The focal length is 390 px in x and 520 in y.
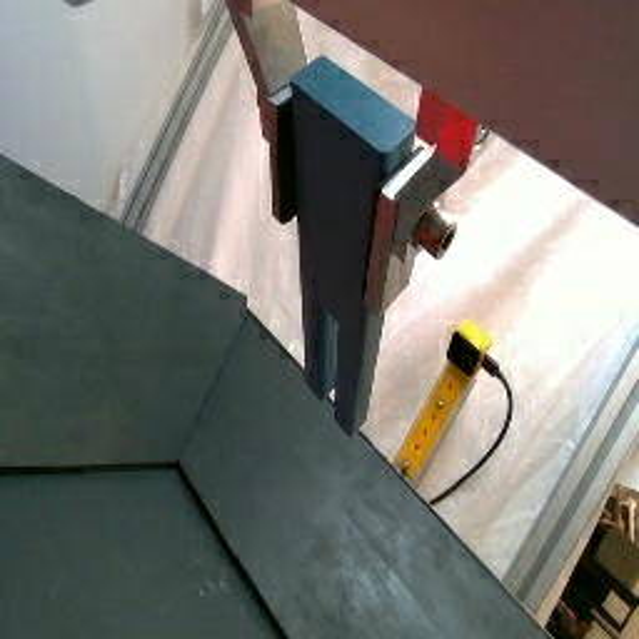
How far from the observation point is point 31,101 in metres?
0.77

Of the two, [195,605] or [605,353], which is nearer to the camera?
[195,605]

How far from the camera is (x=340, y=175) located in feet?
0.41

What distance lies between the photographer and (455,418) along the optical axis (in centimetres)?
57.0

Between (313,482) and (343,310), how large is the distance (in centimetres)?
35.7

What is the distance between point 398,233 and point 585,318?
1.757ft

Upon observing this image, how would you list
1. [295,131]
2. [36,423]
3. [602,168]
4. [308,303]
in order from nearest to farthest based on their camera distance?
[602,168] < [295,131] < [308,303] < [36,423]

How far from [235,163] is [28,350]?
0.58 meters

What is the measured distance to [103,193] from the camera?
3.109 feet

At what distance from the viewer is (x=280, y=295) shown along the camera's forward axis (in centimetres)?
73.6

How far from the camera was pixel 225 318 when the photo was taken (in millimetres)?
596

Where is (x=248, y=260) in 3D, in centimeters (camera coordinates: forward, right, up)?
(78.9, -12.8, 9.3)

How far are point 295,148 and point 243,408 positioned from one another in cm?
43.4

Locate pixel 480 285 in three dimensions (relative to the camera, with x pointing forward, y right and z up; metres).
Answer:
(0.600, 0.259, 0.042)

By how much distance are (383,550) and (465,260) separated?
0.36 meters

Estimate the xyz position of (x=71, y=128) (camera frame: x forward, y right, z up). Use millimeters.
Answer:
(841, -523, 316)

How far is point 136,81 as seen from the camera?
35.57 inches

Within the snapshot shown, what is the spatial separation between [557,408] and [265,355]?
40.8 cm

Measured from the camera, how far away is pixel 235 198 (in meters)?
0.83

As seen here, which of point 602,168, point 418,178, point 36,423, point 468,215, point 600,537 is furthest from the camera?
point 600,537

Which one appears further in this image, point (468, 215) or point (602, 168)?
point (468, 215)

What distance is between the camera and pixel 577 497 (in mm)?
459

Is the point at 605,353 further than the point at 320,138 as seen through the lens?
Yes
